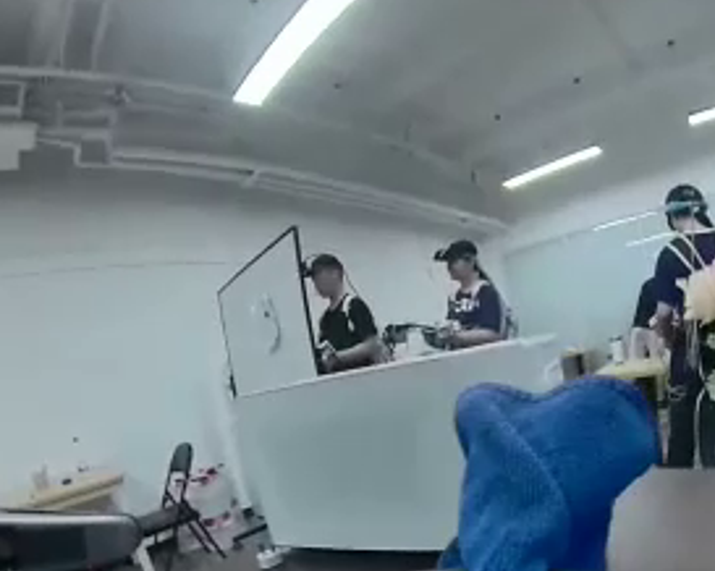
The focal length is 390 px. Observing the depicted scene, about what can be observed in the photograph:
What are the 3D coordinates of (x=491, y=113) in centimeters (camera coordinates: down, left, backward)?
(-209.8, -144.5, -452.0)

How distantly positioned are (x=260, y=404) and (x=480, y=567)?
1.769 ft

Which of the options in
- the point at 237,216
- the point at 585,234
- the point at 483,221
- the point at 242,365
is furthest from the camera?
the point at 483,221

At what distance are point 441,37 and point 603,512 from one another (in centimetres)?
411.5

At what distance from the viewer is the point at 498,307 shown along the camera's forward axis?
226.9 cm

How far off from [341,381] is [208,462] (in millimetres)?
3051

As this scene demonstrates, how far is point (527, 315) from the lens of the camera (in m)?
5.000

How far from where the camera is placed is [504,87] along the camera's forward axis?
4.075 meters

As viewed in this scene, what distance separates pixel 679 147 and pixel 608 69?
1.326 meters

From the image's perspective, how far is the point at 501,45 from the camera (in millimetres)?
3476

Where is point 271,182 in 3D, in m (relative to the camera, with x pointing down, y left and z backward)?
(-0.932, 0.794, -3.823)

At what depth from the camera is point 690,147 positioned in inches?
141.99

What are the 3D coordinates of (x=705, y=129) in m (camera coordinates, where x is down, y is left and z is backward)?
(-2.133, -3.808, -3.455)

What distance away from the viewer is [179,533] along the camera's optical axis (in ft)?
8.457

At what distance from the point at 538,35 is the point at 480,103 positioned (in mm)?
1111

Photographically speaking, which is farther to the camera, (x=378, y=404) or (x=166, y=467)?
(x=166, y=467)

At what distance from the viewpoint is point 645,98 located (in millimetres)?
3827

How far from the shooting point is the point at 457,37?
3.429m

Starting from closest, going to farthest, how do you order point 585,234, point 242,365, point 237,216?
point 242,365
point 237,216
point 585,234

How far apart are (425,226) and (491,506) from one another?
5.357 m

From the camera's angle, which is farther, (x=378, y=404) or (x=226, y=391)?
(x=226, y=391)

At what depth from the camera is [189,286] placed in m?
3.475
